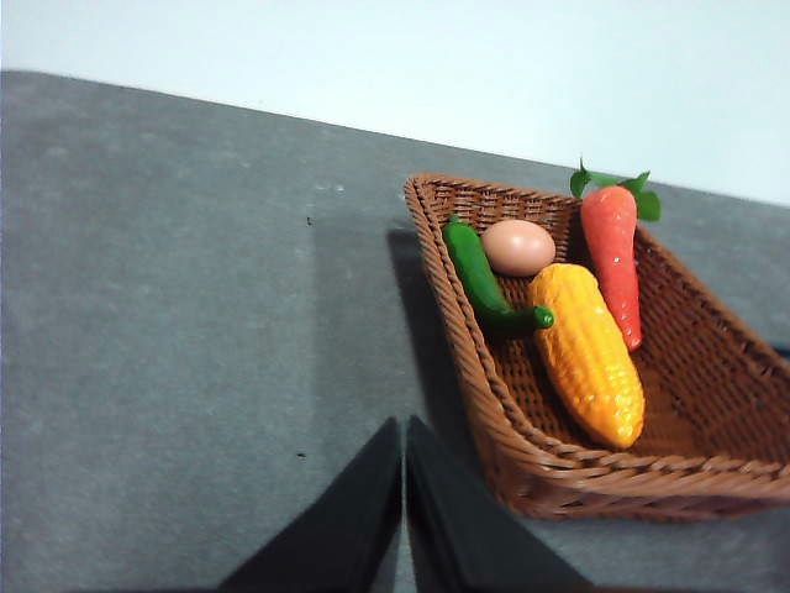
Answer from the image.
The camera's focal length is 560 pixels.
Verify: TCP axis passes within 2 inches of the brown wicker basket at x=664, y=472. Return a boolean.
Answer: False
Where does the corn sit laterally compared with the fingertips?
Answer: That's 3.7 inches right.
How far laterally do the gripper fingers have to travel to be aligned with the peach egg-like ball?
Answer: That's 3.4 inches right.
left or right for the green vegetable at x=500, y=320
Answer: From what I can see, right.
Test item: indicate whether the red-orange carrot is located left or right of the gripper.
Answer: For the red-orange carrot, it's right.
Is the gripper going to be short of the peach egg-like ball even after moving 30 inches in the direction it points? Return a boolean.
Answer: False
Along the approach direction, how far is the green vegetable at x=500, y=320 past the fingertips?
Answer: 8.1 inches forward.
